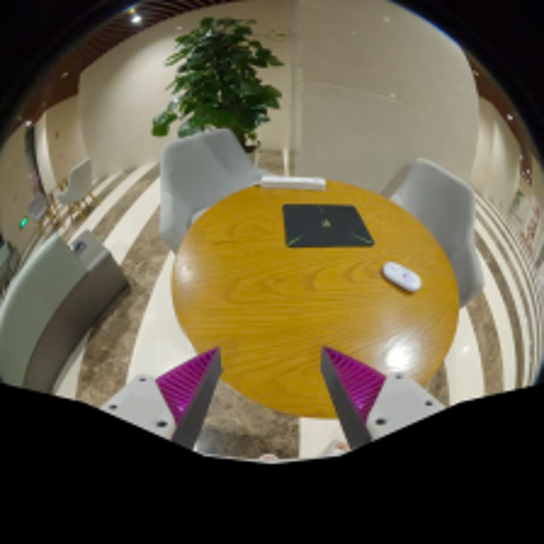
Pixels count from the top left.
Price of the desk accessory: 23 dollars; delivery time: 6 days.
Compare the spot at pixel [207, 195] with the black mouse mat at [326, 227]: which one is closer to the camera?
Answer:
The black mouse mat at [326, 227]
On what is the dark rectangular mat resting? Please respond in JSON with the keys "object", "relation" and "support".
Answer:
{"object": "dark rectangular mat", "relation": "on", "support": "wooden table"}
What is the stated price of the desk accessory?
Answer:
23 dollars
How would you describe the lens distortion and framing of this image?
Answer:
The image has strong fisheye distortion, with black areas around its edges.
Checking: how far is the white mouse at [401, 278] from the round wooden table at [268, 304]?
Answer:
Roughly 31.6 cm
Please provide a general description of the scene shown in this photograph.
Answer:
The photograph shows an indoor seating area viewed through a wide-angle lens, with furniture arranged on a striped floor. Pale chairs and a tall leafy plant stand against light-coloured walls, and two gripper fingers with magenta ridged surfaces extend into the foreground.
